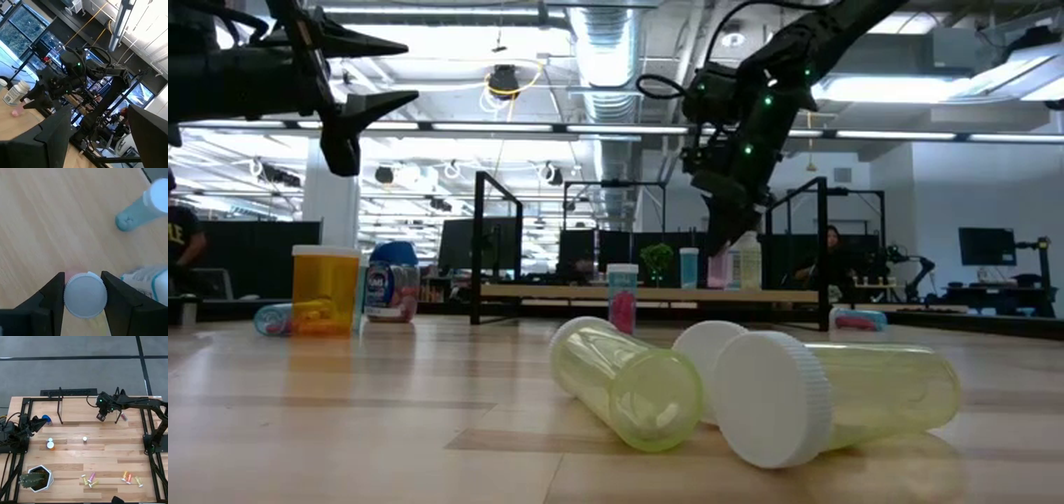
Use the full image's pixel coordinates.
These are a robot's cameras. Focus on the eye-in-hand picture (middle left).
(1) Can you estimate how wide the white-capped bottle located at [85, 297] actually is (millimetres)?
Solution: 26 millimetres, roughly.
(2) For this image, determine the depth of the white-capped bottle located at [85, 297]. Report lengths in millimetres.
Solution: It's 87 millimetres away.
